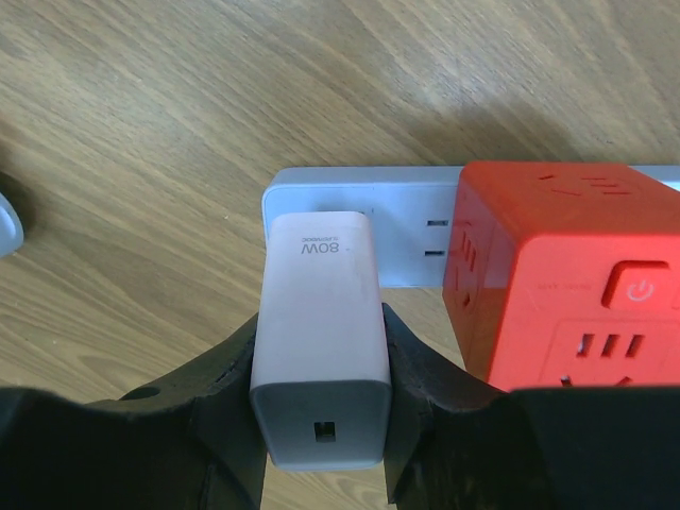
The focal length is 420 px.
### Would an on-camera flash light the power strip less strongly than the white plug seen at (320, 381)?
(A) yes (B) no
(A)

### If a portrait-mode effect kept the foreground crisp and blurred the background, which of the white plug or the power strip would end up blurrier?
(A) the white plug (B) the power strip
(B)

